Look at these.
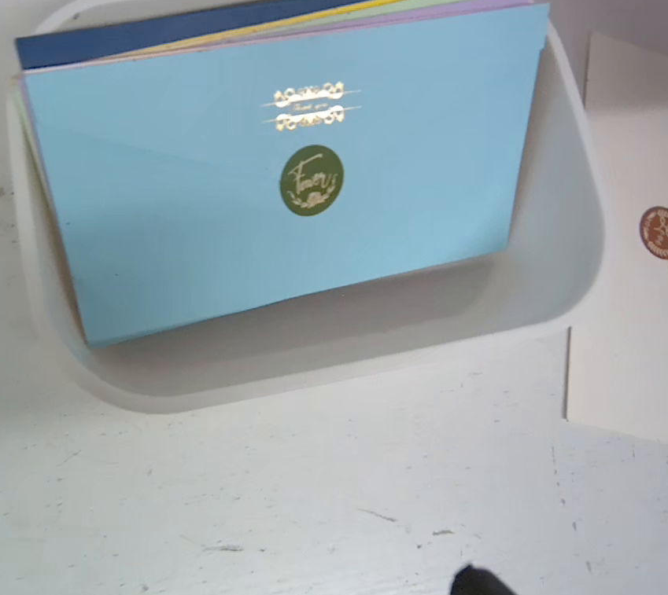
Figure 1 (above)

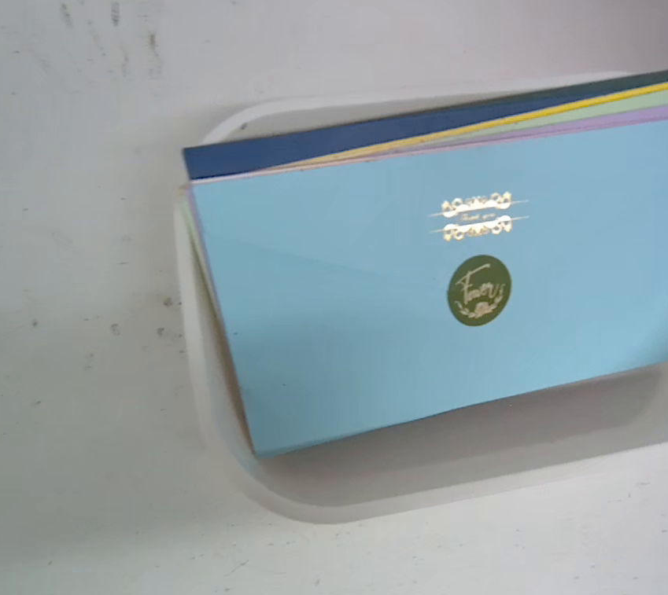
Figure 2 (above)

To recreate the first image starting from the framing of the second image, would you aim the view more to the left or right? right
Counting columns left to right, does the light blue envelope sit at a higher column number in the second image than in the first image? yes
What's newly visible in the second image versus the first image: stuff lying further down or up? up
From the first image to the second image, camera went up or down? up
